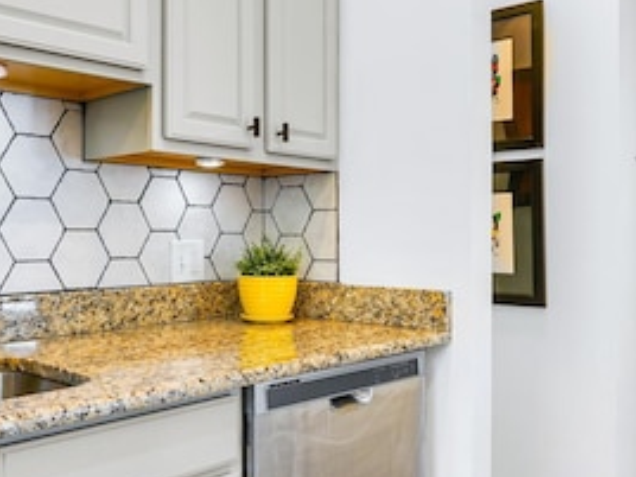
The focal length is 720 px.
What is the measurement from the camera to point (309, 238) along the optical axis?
2.30m

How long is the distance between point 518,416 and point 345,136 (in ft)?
5.21

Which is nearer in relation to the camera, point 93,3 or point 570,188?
point 93,3

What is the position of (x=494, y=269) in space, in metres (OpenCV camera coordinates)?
(0.74, 0.13, 3.14)

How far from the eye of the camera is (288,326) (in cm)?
210

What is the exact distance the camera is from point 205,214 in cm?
227

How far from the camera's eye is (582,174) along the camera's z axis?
9.75 ft

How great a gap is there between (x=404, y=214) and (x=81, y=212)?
35.5 inches

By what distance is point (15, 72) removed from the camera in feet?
5.24

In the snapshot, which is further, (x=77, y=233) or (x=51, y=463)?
(x=77, y=233)

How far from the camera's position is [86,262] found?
6.33 feet

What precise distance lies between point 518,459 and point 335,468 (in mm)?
1738

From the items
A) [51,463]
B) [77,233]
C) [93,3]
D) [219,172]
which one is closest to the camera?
[51,463]

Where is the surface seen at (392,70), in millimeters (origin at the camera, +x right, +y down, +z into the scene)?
(207, -484, 2108)

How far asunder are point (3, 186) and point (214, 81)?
60 centimetres

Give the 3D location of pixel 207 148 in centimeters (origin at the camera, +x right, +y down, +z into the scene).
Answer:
(-29, -23, 185)

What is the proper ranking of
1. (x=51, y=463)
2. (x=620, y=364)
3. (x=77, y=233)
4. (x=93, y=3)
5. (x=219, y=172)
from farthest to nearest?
(x=620, y=364), (x=219, y=172), (x=77, y=233), (x=93, y=3), (x=51, y=463)

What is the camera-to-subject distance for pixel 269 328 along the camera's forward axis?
2047 millimetres

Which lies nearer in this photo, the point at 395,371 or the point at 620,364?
the point at 395,371

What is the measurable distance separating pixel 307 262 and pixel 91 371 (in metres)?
1.03

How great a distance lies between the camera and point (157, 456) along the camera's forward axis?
1.28 m

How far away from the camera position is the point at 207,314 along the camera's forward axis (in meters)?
2.24

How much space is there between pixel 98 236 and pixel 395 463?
1.00 meters
